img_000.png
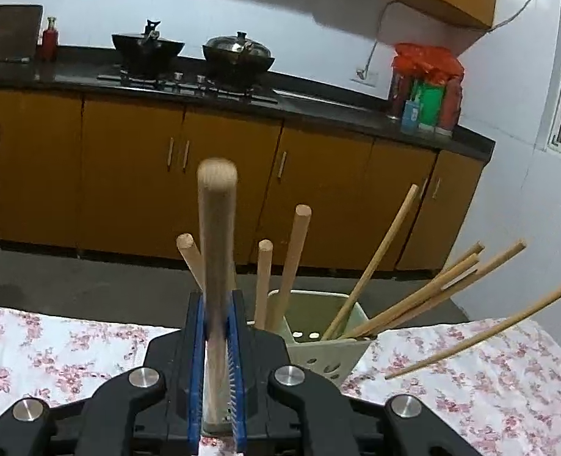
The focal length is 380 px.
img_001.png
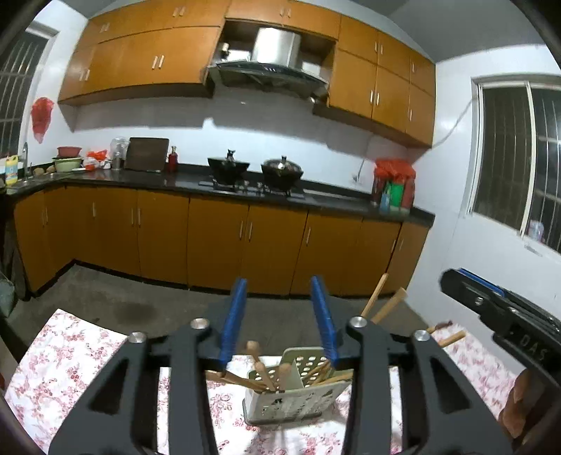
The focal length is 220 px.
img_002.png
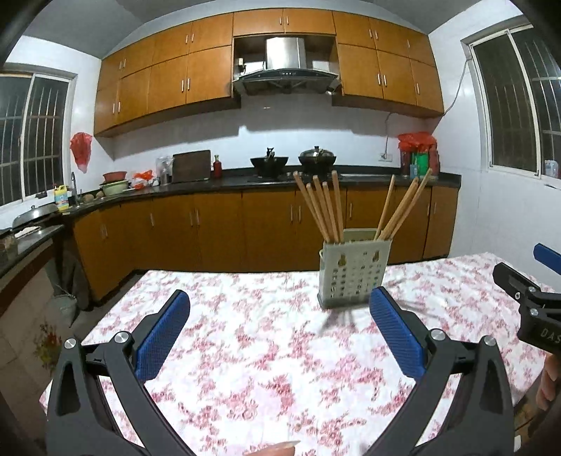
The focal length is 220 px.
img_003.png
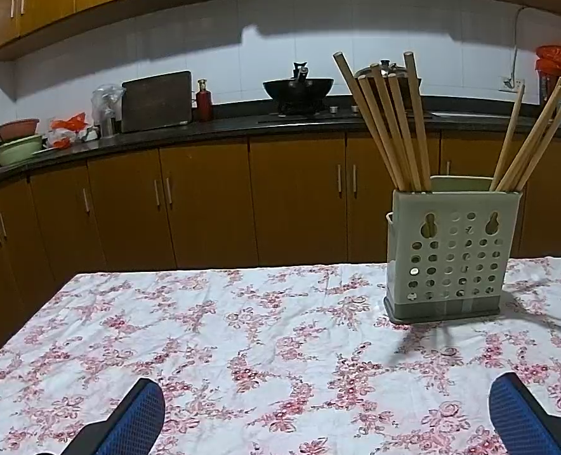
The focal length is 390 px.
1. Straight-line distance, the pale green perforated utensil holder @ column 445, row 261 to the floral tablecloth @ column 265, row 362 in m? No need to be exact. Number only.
0.2
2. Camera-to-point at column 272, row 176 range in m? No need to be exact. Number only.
1.6
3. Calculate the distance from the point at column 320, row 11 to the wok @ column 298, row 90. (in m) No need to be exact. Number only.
0.6
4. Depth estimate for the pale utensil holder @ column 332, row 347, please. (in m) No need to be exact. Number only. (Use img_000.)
0.3
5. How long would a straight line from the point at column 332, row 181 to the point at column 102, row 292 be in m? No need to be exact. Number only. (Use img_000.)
1.1
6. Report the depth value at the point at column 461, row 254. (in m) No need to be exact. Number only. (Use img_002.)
1.5
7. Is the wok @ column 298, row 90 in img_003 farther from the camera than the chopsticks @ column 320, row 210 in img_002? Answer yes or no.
yes
